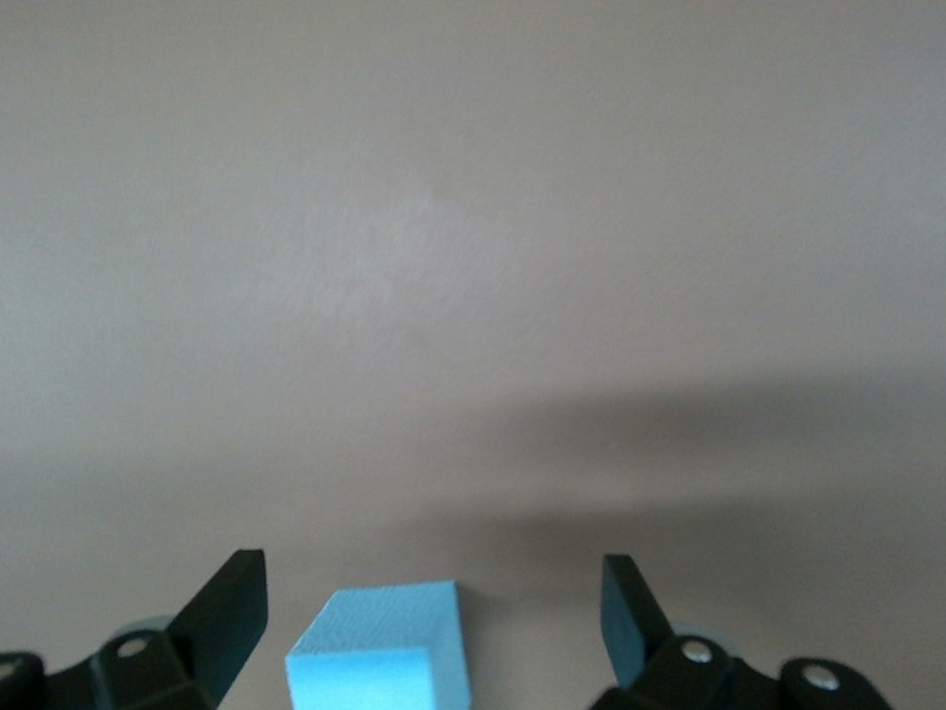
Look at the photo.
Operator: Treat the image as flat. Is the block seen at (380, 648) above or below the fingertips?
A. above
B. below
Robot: B. below
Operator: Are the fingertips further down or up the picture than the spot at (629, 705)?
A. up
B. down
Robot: A. up
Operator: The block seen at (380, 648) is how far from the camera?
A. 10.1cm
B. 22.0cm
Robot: B. 22.0cm
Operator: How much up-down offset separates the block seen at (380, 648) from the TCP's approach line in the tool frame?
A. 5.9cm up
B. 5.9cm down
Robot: B. 5.9cm down
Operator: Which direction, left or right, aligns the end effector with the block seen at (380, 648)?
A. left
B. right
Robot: A. left
